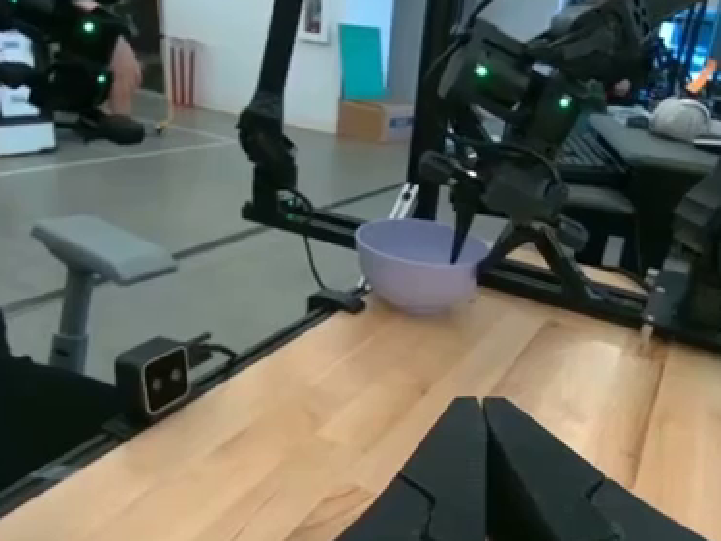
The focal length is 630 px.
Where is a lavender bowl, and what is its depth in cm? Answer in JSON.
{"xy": [424, 283], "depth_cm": 65.3}
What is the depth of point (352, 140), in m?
5.58
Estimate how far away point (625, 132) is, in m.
1.23
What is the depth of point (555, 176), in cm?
57.7
